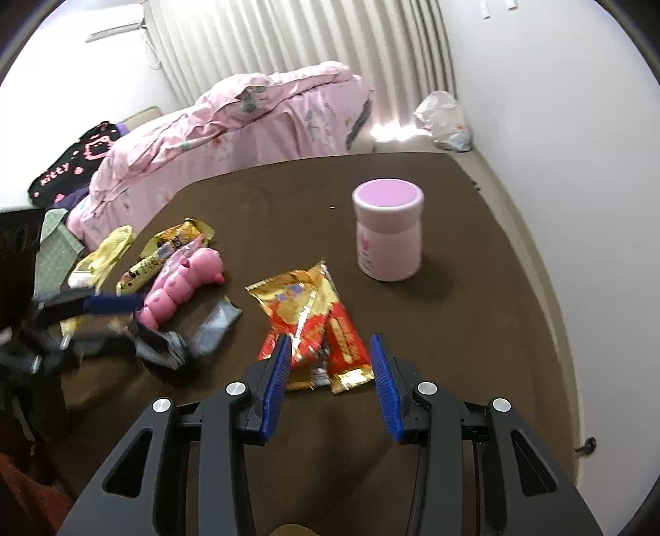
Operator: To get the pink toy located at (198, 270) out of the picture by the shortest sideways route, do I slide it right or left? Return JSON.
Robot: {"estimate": "left"}
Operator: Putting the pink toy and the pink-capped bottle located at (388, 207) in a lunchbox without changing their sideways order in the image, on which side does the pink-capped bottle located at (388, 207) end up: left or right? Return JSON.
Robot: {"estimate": "right"}
